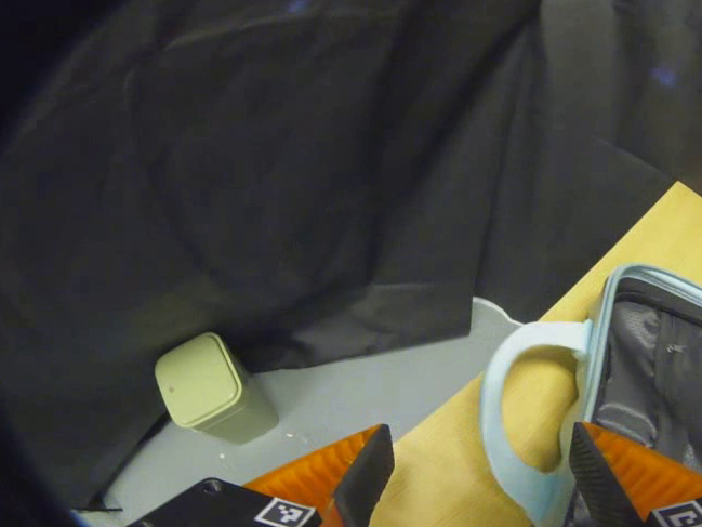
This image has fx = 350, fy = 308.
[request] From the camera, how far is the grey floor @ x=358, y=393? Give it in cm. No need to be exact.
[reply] 95
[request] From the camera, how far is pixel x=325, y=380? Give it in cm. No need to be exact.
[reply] 98
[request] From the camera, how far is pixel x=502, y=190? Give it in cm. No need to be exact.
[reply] 73
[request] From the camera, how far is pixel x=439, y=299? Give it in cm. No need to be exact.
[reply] 92
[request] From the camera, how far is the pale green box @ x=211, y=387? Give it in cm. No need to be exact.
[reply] 68
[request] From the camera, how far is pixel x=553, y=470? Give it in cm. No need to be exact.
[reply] 16
